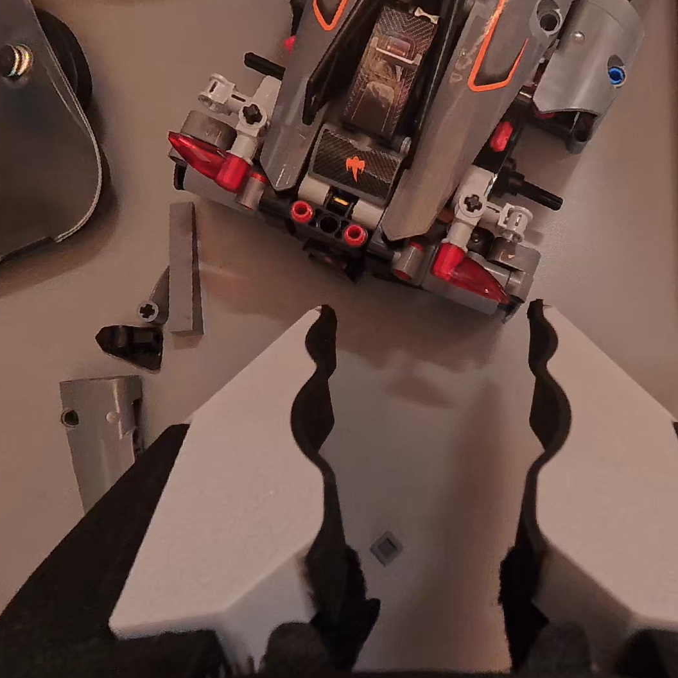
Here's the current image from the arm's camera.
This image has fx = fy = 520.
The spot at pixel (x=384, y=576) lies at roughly 173 millimeters from the camera.
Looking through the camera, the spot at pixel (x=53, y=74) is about 192 millimeters away.
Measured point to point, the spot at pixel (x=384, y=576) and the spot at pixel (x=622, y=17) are 193 millimeters apart.
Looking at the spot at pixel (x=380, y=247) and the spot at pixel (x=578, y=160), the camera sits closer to the spot at pixel (x=380, y=247).
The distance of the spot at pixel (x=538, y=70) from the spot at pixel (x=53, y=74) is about 155 millimeters.
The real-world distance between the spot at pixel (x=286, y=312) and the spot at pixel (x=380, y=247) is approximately 56 millimeters.
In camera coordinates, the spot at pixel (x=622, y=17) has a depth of 145 millimeters.
